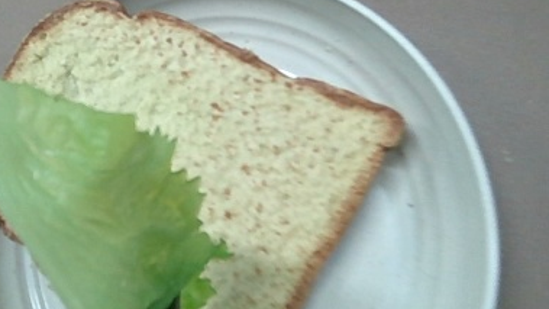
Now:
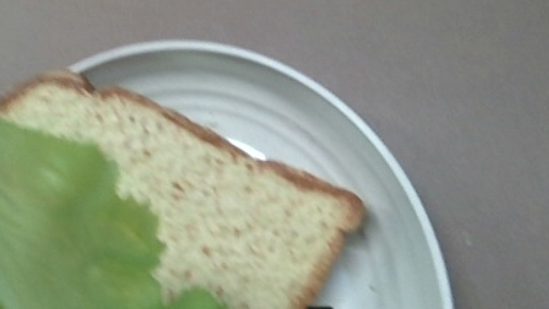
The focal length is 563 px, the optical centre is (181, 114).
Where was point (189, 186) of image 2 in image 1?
[227, 106]
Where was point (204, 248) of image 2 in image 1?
[244, 167]
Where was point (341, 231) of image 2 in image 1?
[381, 146]
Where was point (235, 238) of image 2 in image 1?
[274, 156]
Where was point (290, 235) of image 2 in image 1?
[330, 152]
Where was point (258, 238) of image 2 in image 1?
[298, 155]
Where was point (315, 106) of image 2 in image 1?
[354, 25]
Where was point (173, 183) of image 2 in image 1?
[211, 103]
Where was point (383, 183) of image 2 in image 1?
[423, 99]
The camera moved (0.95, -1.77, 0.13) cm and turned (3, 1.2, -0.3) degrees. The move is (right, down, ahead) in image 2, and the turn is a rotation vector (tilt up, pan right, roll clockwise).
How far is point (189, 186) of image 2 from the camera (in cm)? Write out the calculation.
Same point in image 1: (227, 106)
Lens distortion: small
Corrected for the turn = (227, 106) rotated by (-3, -1.2, 0.3) degrees = (215, 136)
Shift in y = 136 - 186 = -50 px
Pixels from centre = 136 - 114 = 22 px
Depth = (focal length × move down - pixels from centre × move ahead) / shift = (563 × (-1.77) - 22 × 0.13) / (-50) = (-996.51 - 2.86) / (-50) = -999.37 / (-50) = 20.0 cm
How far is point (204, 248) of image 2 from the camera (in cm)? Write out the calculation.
Same point in image 1: (244, 167)
Lens distortion: small
Corrected for the turn = (244, 167) rotated by (-3, -1.2, 0.3) degrees = (232, 197)
Shift in y = 197 - 248 = -51 px
Pixels from centre = 197 - 114 = 83 px
Depth = (focal length × move down - pixels from centre × move ahead) / shift = (563 × (-1.77) - 83 × 0.13) / (-51) = (-996.51 - 10.79) / (-51) = -1007.3 / (-51) = 19.8 cm
